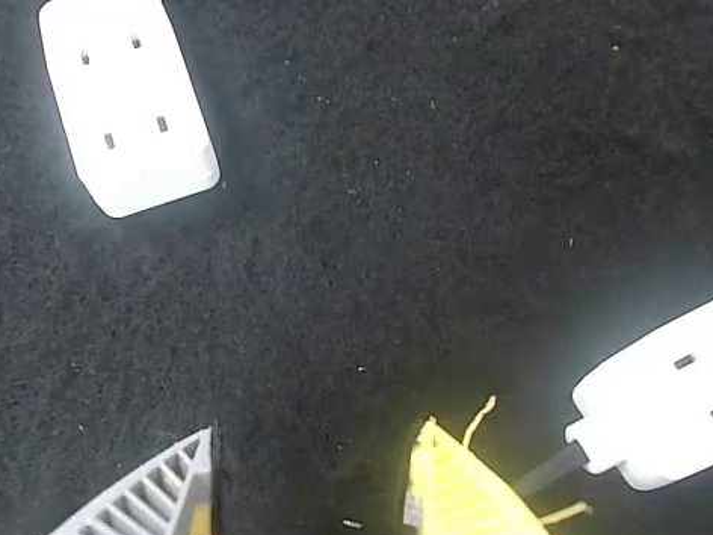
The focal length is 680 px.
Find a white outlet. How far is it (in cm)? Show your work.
Pixel: (126, 98)
Opposite edges: (61, 116), (189, 75)
Size in the image = sqrt((189 - 61)**2 + (116 - 75)**2) = 134 px
Actual size ~ 2.9 cm
Depth = focal length * actual size / size in the image = 680 * 2.9 / 134 = 14.7 cm
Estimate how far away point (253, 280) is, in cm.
16.4
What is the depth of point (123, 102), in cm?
14.9
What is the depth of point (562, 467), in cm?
15.0
